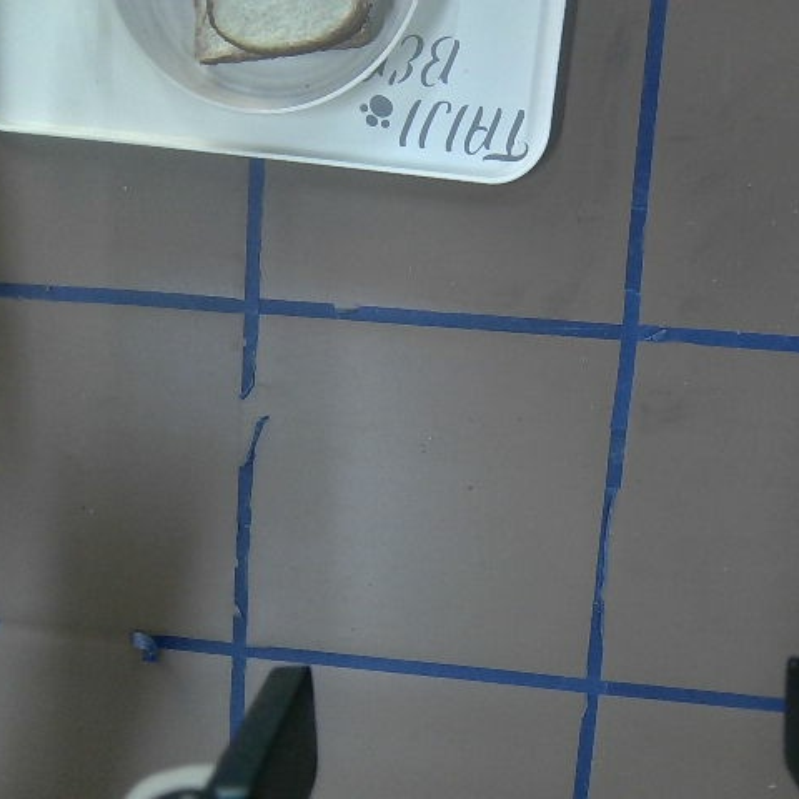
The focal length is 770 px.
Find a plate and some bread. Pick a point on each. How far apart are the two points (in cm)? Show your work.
Plate: pixel (302, 82), depth: about 48.4 cm
Bread: pixel (260, 25), depth: about 44.6 cm
Offset across the image: about 2.3 cm
Depth offset = 48.4 - 44.6 = 3.8 cm
Distance = sqrt(offset across the image^2 + depth offset^2) = sqrt(2.3^2 + 3.8^2) = 4.4 cm
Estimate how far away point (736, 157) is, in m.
0.472
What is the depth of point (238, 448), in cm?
51.7
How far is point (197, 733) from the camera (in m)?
0.550
